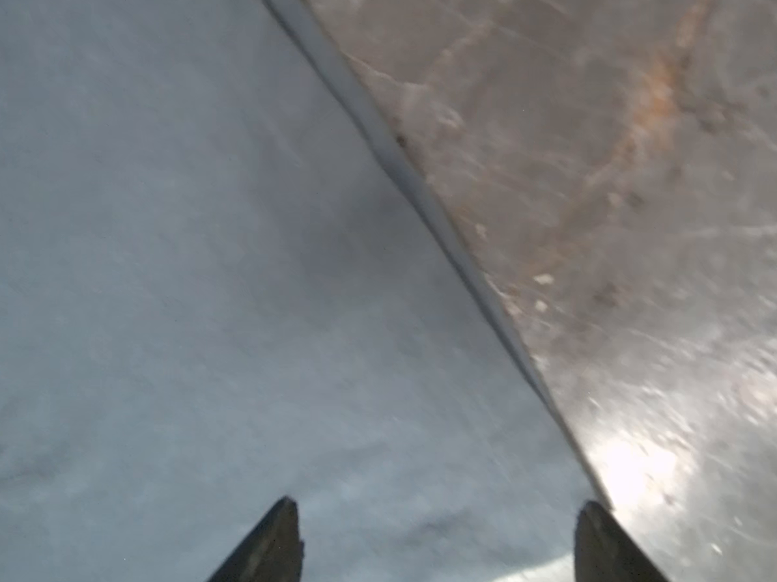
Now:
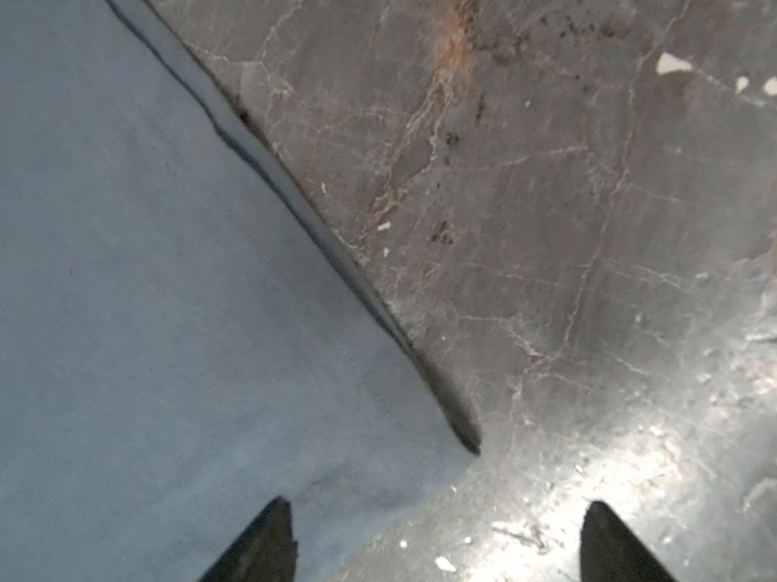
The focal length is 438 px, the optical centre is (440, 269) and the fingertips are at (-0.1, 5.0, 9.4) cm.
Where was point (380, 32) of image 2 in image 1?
[572, 75]
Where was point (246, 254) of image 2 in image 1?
[385, 287]
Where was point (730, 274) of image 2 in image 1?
out of view
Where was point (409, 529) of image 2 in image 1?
out of view
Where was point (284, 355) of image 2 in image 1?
[413, 395]
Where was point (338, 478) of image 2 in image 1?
[456, 527]
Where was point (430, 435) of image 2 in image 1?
[568, 500]
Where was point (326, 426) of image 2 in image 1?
[449, 473]
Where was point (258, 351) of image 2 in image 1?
[384, 387]
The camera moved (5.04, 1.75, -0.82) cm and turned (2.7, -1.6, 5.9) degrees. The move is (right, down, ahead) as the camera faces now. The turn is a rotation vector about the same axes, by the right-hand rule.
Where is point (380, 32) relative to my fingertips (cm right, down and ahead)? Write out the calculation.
Match in image 1: (572, 75)
Lens distortion: small
Corrected for the turn = (572, 75) rotated by (-2.7, 1.6, -5.9) degrees = (563, 85)
Shift in x = 563 - 380 = 183 px
Pixels from centre = 563 - 440 = 123 px
Depth = (focal length * move right - pixels from centre * move ahead) / shift = (438 * 5.04 - 123 * (-0.82)) / 183 = (2207.52 - (-100.86)) / 183 = 2308.38 / 183 = 12.6 cm
Right of the camera ≈ -1.7 cm
Down from the camera ≈ -6.4 cm
Offset = (right, down, depth) - fingertips = (-1.7, -6.4, 12.6) - (-0.1, 5.0, 9.4) = (-1.6, -11.4, 3.2) cm
Would closing now pinch that exact spot? no
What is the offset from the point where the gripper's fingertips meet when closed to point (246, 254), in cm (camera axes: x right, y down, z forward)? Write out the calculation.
Match in image 1: (385, 287)
Lens distortion: small
Corrected for the turn = (385, 287) rotated by (-2.7, 1.6, -5.9) degrees = (400, 313)
Shift in x = 400 - 246 = 154 px
Pixels from centre = 400 - 440 = -40 px
Depth = (focal length * move right - pixels from centre * move ahead) / shift = (438 * 5.04 - (-40) * (-0.82)) / 154 = (2207.52 - 32.8) / 154 = 2174.72 / 154 = 14.1 cm
Right of the camera = (x - centre x) * depth / focal length = (246 - 440) * 14.1 / 438 = -6.2 cm
Down from the camera = (y - centre y) * depth / focal length = (254 - 269) * 14.1 / 438 = -0.5 cm
Offset = (right, down, depth) - fingertips = (-6.2, -0.5, 14.1) - (-0.1, 5.0, 9.4) = (-6.1, -5.5, 4.7) cm
Would closing now pinch that exact spot? no
